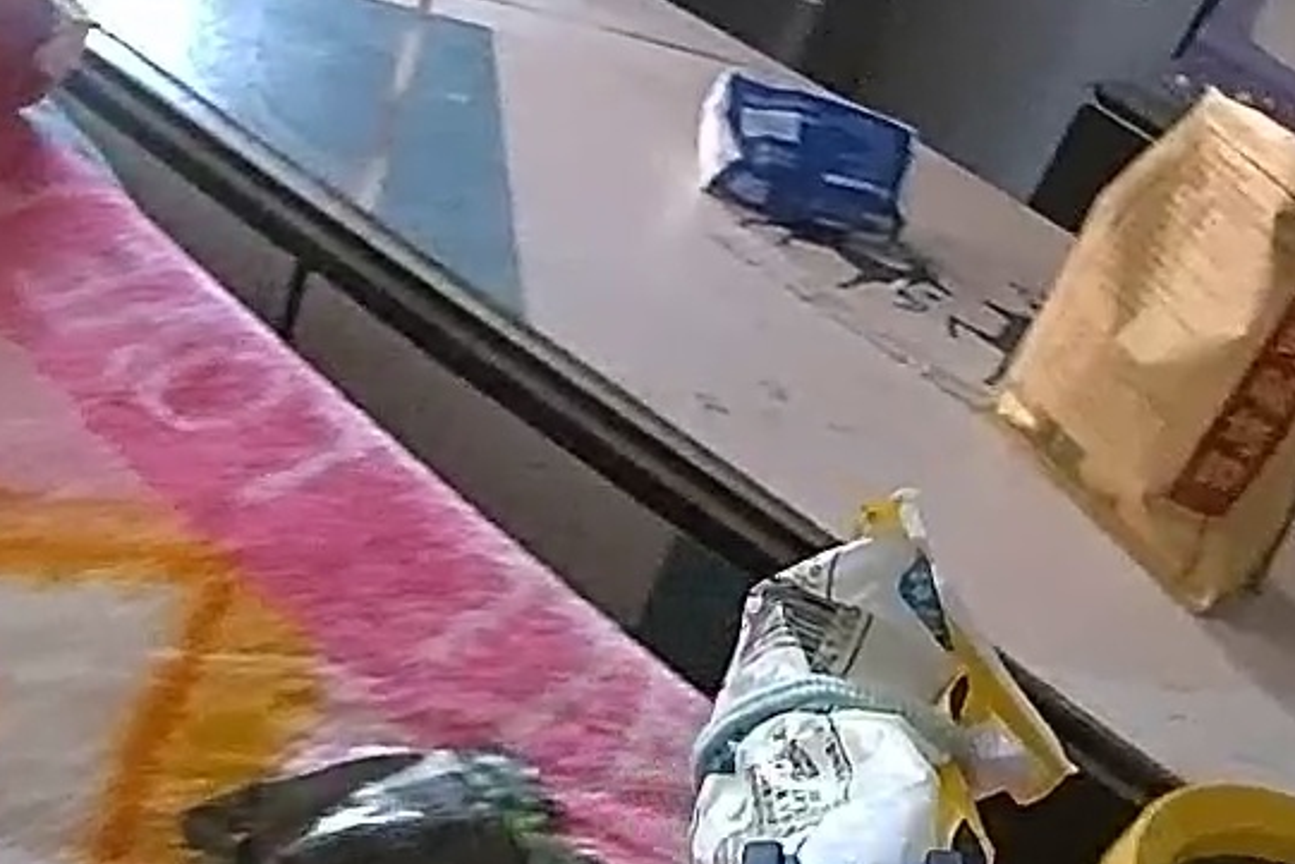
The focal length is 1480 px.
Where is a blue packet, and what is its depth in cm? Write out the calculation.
Position in the image: (807, 149)
Edge pixels: (702, 138), (903, 180)
Size in pixels = sqrt((903 - 702)**2 + (180 - 138)**2) = 205 px
Physical size ~ 15.4 cm
Distance = focal length * physical size / size in pixels = 1480 * 15.4 / 205 = 111.2 cm
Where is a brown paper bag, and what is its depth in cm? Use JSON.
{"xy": [1214, 376], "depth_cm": 78.8}
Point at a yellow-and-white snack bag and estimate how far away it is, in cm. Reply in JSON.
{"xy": [855, 712], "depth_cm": 13.8}
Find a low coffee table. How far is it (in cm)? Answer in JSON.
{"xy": [628, 209], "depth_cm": 95.5}
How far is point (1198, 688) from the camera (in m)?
0.766
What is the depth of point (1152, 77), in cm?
220.3
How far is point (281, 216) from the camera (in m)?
0.816
